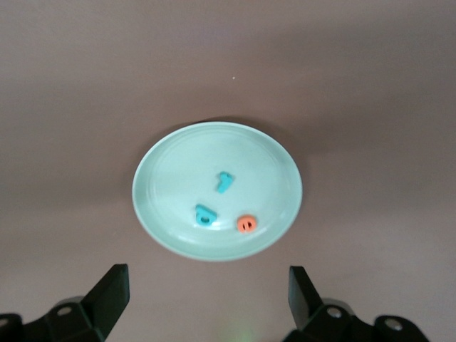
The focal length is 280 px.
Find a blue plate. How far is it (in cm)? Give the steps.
Pixel: (211, 174)
Edges: (132, 191), (301, 191)
Apparent size = 301 - 132 = 169 px
Actual size ≈ 19.6 cm
Depth = focal length · actual size / apparent size = 280 · 19.6 / 169 = 32.5 cm
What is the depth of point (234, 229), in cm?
37.8
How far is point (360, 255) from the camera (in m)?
0.419
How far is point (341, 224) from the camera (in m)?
0.386
